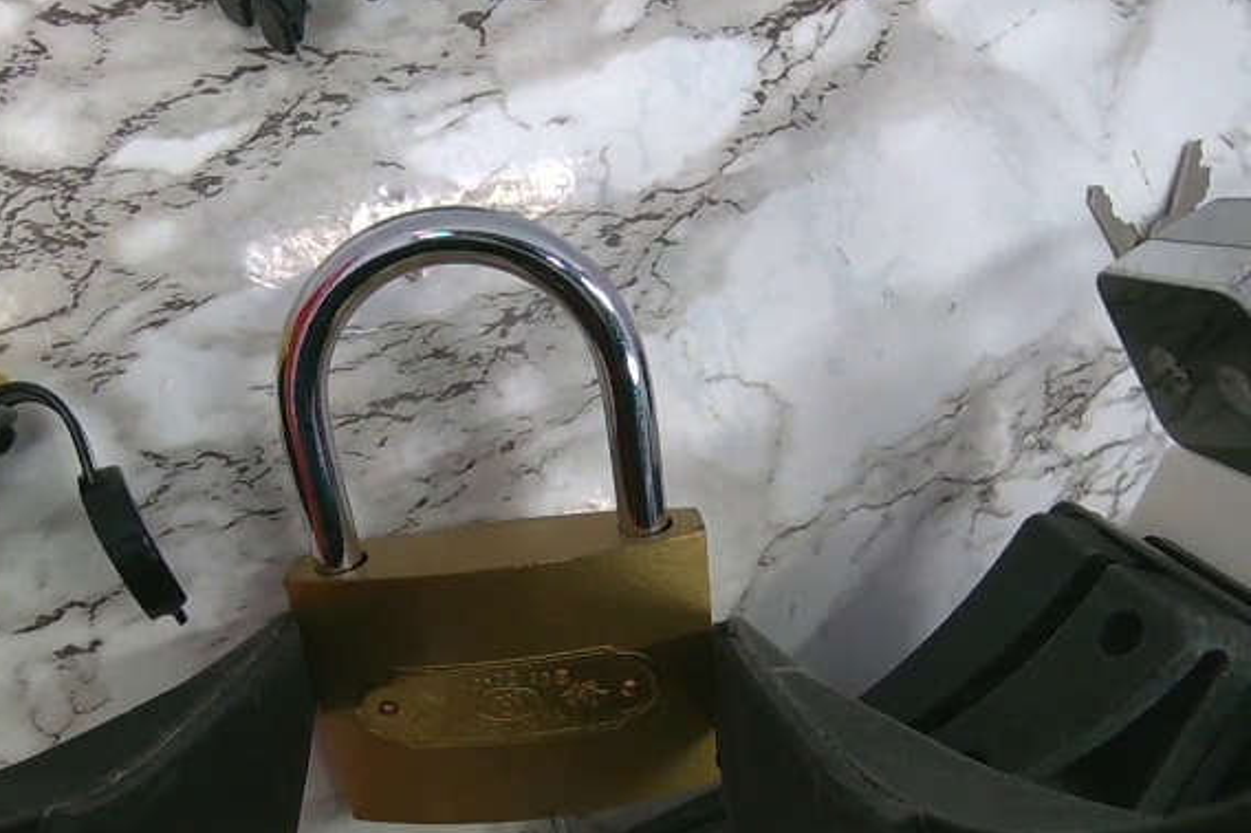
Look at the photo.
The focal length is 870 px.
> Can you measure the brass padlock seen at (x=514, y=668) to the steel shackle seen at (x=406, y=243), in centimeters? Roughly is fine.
7
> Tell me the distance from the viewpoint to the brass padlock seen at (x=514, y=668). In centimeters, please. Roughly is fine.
14
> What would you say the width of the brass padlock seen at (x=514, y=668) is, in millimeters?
54
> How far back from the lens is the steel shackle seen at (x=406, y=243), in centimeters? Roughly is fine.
11
